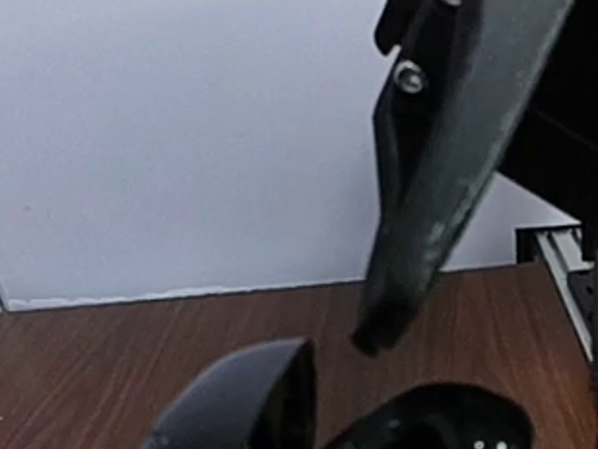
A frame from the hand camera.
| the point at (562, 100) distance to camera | 12.7 cm. |
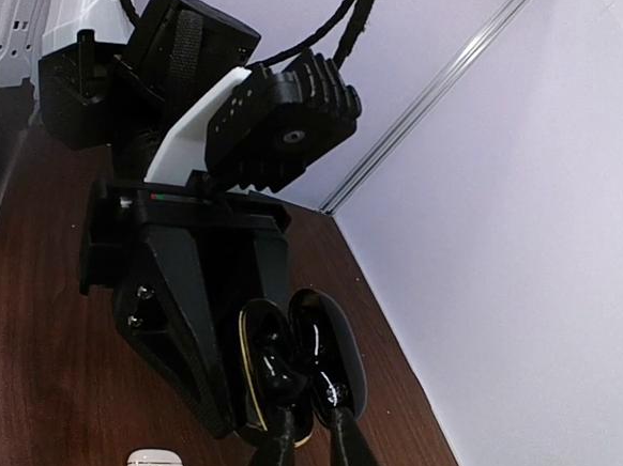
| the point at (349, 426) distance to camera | 7.9 cm. |
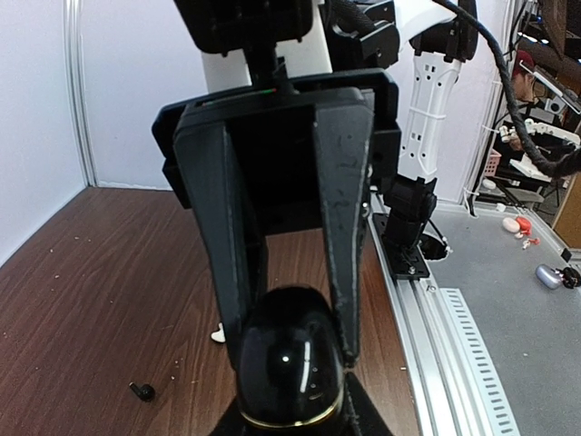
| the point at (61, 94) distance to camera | 54.3 cm. |
